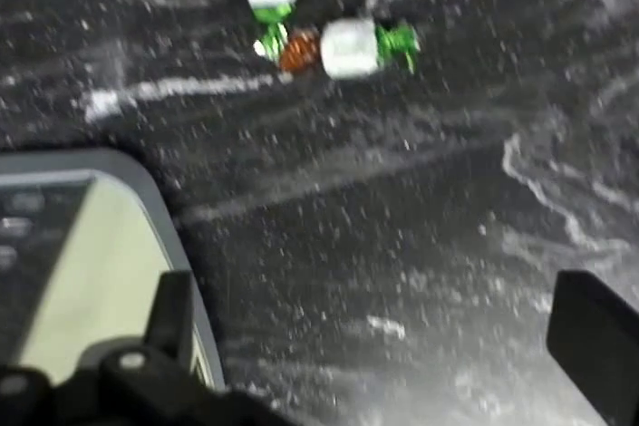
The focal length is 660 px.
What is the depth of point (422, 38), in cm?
27.3
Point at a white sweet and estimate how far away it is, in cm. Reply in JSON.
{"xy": [350, 57], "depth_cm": 26.9}
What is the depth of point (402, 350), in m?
0.393
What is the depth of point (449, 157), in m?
0.307
